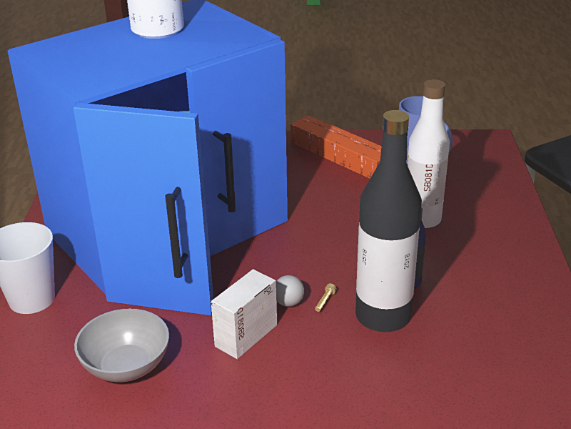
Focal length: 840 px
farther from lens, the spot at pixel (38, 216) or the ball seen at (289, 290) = spot at pixel (38, 216)
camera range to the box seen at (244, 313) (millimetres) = 1053
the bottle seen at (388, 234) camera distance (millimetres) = 1027
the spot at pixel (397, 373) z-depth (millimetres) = 1053
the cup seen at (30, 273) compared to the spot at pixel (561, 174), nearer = cup seen at (30, 273)
